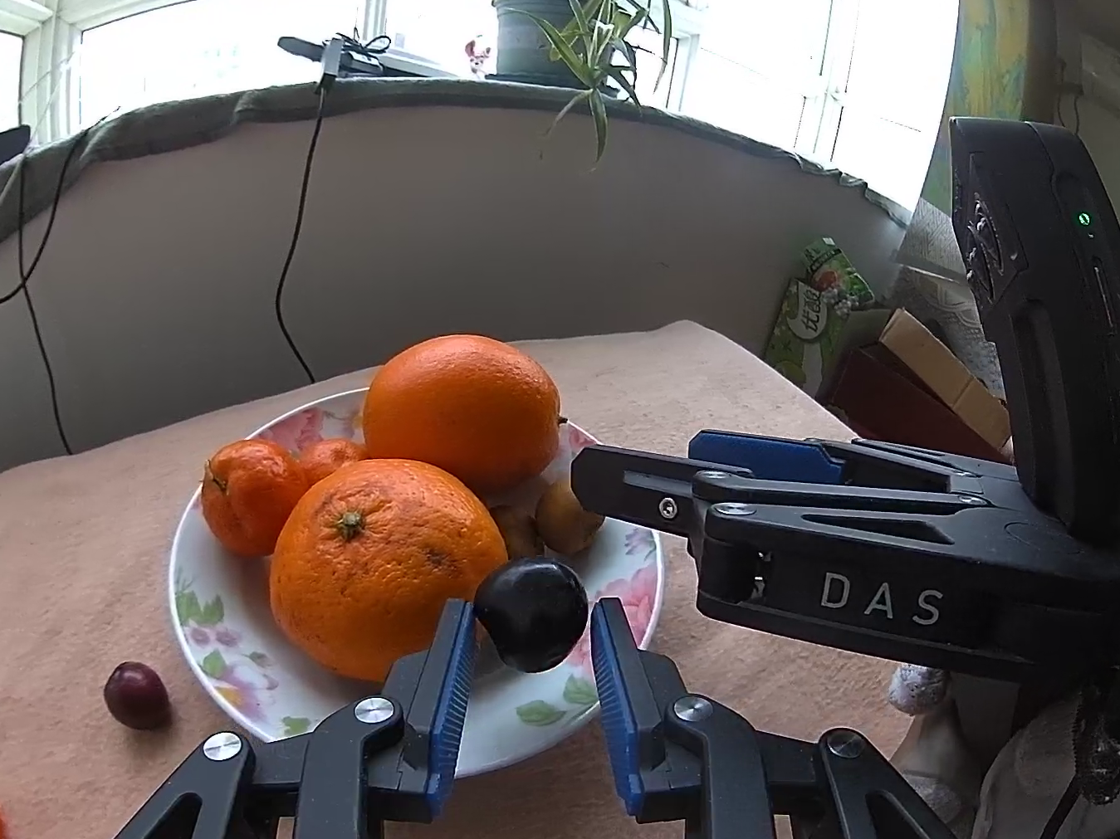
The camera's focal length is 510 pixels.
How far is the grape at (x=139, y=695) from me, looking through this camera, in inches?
5
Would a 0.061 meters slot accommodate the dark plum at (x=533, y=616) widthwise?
yes
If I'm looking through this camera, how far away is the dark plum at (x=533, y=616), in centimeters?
11
